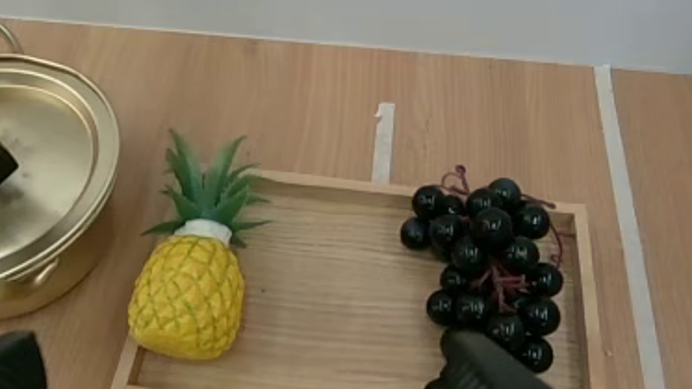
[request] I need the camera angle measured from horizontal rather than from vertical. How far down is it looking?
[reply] 55 degrees.
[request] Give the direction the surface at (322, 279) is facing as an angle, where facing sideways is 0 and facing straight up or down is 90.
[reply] 90 degrees.
